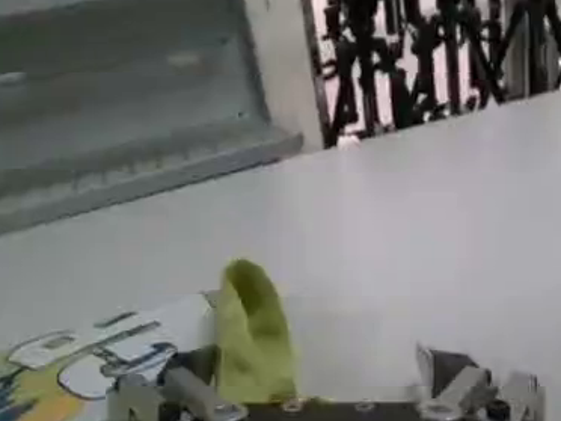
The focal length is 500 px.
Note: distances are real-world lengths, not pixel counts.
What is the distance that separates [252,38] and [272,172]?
2.783 ft

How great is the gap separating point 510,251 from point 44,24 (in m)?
1.218

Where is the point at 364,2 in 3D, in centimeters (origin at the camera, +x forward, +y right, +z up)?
(117.1, 19.4, 48.0)

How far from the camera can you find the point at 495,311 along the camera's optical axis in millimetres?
261

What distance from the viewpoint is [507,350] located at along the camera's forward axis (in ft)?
0.752

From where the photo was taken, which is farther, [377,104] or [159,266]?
[377,104]

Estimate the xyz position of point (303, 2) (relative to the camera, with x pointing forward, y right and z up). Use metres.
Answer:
(0.915, 0.042, 0.374)

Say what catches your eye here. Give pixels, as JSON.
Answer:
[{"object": "shirt", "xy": [0, 396]}]

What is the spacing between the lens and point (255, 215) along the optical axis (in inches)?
18.65

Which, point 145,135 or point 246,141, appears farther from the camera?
point 145,135

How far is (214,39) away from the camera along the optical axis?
132.2cm

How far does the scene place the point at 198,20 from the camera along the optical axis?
1299 millimetres

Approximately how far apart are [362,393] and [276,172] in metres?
0.403

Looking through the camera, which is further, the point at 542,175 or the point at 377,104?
the point at 377,104

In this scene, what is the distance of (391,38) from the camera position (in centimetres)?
111.2

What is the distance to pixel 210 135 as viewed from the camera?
1227mm

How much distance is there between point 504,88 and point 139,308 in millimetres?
1490

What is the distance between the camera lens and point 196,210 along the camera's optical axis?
52.4 centimetres
